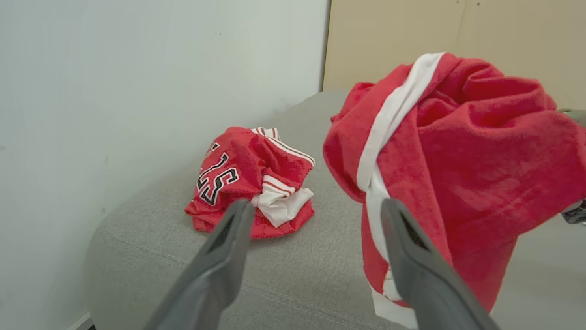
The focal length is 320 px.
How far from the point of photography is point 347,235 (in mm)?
419

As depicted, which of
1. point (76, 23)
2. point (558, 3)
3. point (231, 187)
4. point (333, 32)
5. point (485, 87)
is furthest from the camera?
point (333, 32)

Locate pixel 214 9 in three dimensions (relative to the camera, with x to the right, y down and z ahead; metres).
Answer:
(-0.185, -0.371, 0.788)

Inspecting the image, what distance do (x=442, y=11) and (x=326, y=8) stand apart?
50.7cm

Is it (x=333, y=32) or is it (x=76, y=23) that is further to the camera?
(x=333, y=32)

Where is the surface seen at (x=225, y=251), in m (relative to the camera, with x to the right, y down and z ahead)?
(-0.018, 0.023, 0.084)

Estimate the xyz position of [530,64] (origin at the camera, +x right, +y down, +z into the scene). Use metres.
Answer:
(0.943, -0.399, 1.215)

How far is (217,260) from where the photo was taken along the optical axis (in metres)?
0.081

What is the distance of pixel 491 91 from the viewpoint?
17.5cm

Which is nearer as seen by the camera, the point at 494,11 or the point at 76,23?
the point at 76,23

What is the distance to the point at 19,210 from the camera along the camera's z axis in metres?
0.471

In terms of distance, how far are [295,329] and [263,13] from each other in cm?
92.6

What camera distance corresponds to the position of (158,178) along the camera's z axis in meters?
0.728

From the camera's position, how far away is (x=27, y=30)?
44.0cm

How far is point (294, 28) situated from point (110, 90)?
2.666 feet

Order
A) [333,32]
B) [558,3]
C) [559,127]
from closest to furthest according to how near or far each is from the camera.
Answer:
[559,127] < [558,3] < [333,32]

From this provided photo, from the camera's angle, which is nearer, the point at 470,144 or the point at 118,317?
the point at 470,144

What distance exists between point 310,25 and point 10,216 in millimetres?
1211

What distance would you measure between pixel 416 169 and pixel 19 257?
591 mm

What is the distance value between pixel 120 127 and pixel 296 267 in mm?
444

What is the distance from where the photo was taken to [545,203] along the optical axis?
0.508ft

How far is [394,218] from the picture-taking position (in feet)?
0.308

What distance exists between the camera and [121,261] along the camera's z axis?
0.429 metres
